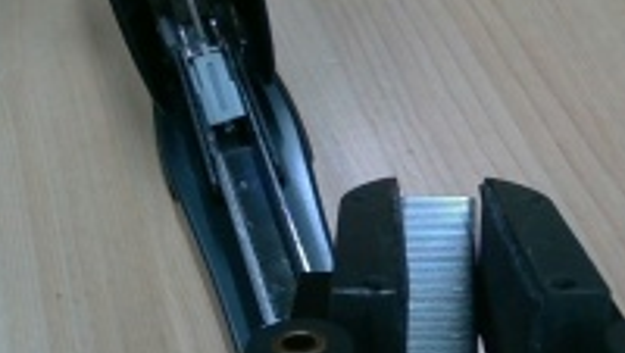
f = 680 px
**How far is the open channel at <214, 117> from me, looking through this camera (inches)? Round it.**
9 inches.

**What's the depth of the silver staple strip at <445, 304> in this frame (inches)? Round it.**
4 inches.

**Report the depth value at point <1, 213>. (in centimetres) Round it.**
26 centimetres.

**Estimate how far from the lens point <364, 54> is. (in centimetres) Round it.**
29 centimetres.

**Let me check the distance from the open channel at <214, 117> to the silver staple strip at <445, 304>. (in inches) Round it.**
6 inches.

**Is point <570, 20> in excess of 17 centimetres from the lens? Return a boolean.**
True

